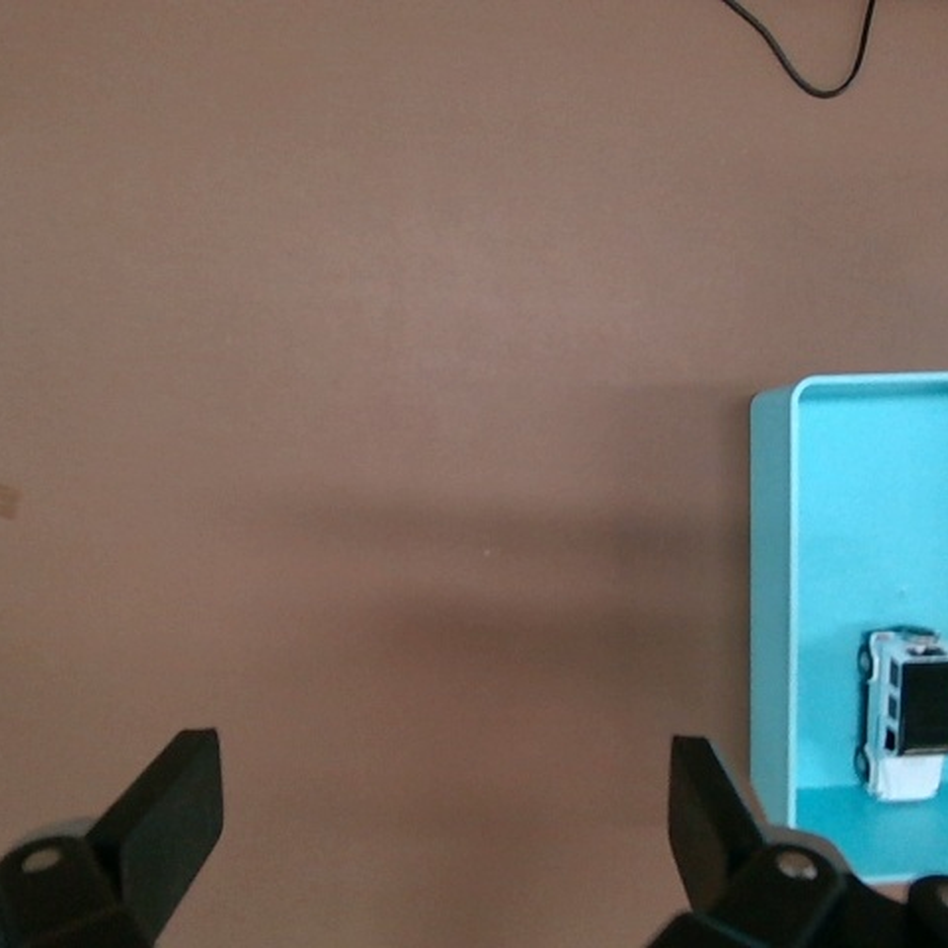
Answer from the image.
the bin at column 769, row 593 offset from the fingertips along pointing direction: 33.1 cm
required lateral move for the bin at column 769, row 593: Right
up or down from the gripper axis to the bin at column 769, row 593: Down
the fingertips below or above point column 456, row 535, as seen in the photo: Below
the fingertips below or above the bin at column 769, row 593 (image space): Below
